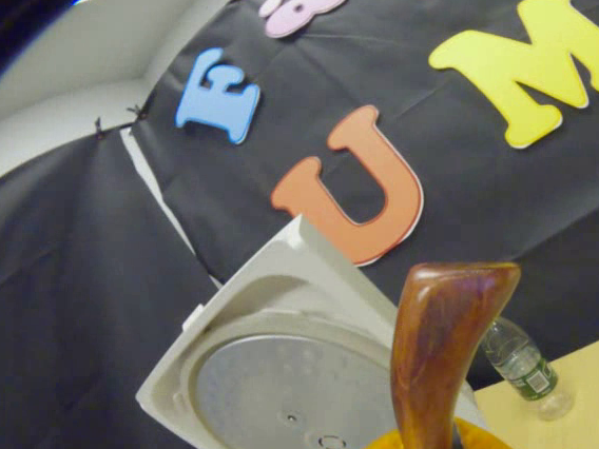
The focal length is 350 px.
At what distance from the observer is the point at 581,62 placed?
0.389m

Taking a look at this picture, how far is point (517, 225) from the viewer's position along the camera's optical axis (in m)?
0.483

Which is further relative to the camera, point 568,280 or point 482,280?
point 568,280

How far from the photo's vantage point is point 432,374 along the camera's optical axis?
0.243 ft

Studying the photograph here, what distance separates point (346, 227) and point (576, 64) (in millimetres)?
575

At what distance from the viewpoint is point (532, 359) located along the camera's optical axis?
0.961 ft

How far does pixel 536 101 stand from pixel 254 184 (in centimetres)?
60.9

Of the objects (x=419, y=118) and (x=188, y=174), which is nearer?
(x=419, y=118)

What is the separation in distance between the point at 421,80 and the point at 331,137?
21.4cm

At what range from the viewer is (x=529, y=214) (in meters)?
0.472

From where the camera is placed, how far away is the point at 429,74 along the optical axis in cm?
55.2

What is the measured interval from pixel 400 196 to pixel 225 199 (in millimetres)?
434

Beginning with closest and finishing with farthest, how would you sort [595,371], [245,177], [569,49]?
1. [595,371]
2. [569,49]
3. [245,177]

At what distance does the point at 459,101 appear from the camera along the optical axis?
52.7 cm

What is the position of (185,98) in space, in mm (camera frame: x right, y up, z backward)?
(-383, 434, -921)

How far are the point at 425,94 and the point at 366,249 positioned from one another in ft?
1.169

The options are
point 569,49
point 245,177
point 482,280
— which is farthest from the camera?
point 245,177

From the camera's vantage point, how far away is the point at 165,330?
0.719m

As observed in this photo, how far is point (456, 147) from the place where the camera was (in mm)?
532

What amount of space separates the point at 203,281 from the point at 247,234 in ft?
0.548

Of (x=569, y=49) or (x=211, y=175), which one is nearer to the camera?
(x=569, y=49)

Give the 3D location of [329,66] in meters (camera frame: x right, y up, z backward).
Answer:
(0.027, 0.381, -0.656)

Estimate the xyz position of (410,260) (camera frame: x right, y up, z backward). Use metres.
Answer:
(0.204, -0.075, -0.595)
